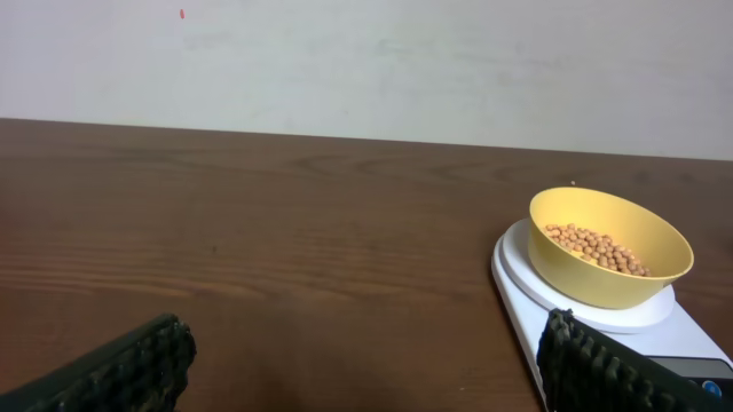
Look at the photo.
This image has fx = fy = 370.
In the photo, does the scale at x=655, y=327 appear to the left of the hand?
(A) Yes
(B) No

(B) No

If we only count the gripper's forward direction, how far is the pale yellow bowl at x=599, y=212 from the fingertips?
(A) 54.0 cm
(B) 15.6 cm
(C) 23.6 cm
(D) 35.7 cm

(C) 23.6 cm

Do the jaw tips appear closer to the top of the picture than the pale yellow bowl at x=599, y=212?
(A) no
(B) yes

(A) no

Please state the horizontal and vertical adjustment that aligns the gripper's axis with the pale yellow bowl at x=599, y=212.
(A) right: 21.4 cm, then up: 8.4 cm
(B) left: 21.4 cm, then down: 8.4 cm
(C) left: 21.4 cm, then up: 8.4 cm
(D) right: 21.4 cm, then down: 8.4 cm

(D) right: 21.4 cm, then down: 8.4 cm

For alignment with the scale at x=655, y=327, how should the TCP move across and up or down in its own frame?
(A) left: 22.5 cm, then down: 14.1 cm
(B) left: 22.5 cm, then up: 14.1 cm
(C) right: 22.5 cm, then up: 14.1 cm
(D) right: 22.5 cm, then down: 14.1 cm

(D) right: 22.5 cm, then down: 14.1 cm

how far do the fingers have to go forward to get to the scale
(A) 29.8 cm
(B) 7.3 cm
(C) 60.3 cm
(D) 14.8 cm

(D) 14.8 cm

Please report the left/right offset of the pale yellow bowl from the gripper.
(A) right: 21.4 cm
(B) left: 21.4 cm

(A) right: 21.4 cm

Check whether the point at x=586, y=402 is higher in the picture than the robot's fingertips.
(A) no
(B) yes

(A) no

